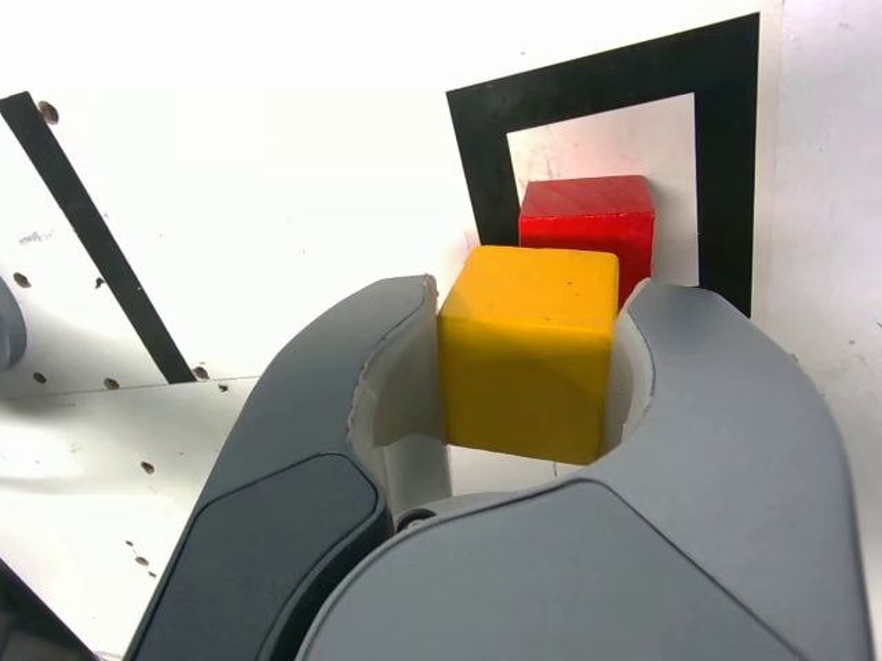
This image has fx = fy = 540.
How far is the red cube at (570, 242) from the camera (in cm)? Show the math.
Actual size: about 3.9 cm
Edge pixels: (520, 242), (652, 242)
Apparent size = 652 - 520 = 132 px
Depth = focal length * actual size / apparent size = 540 * 3.9 / 132 = 16.0 cm
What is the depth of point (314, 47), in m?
0.188
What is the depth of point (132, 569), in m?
0.419
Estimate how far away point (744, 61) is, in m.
0.164
